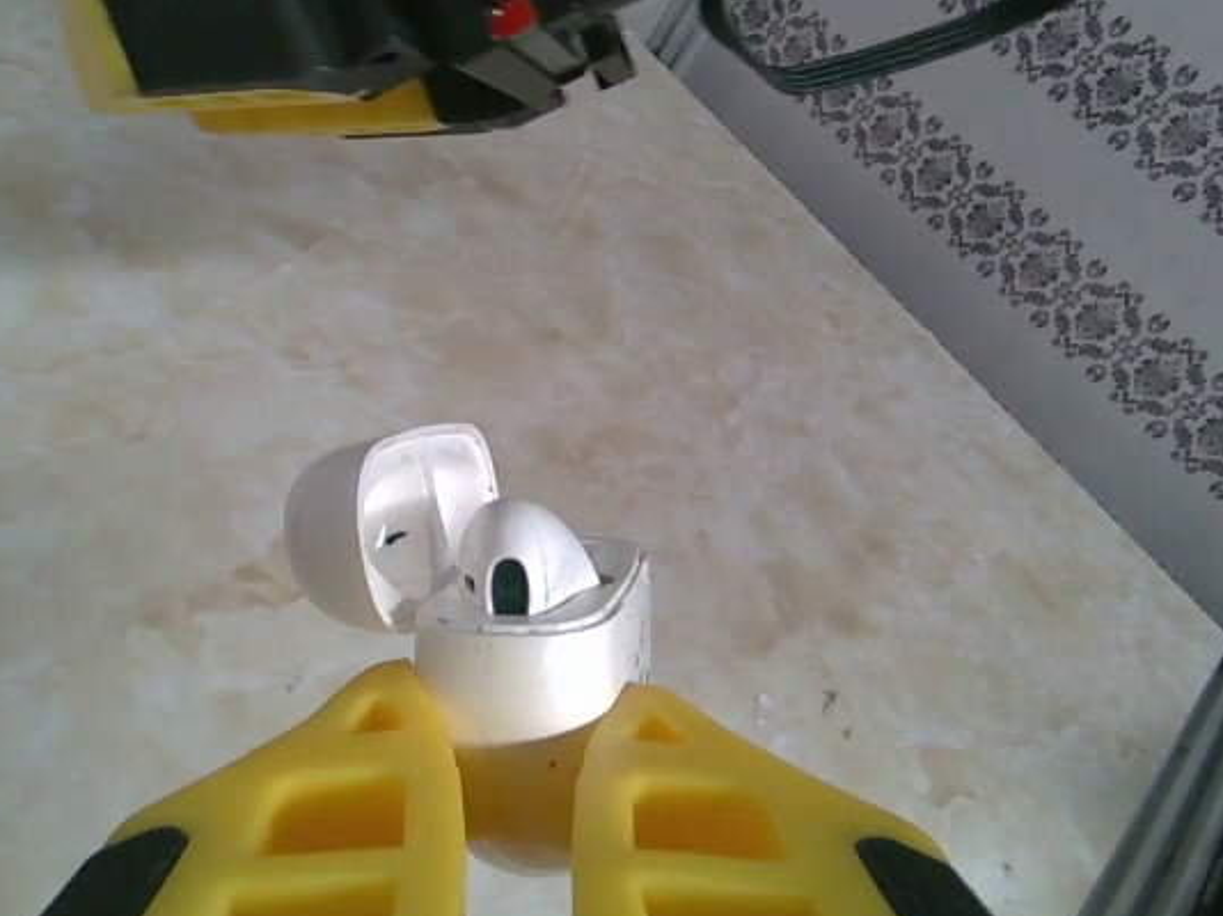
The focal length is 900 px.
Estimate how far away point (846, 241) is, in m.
0.844
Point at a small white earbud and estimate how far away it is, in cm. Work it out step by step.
Location: (525, 562)
Endpoints: (464, 583), (568, 531)
Span in the image = sqrt((568 - 464)^2 + (583 - 531)^2) = 116 px
Physical span: about 1.2 cm
Distance = focal length * physical span / span in the image = 900 * 1.2 / 116 = 9.3 cm
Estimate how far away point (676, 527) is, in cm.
44.0
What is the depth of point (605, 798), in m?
0.069
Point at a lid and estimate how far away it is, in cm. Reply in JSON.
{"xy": [379, 514], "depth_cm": 9.1}
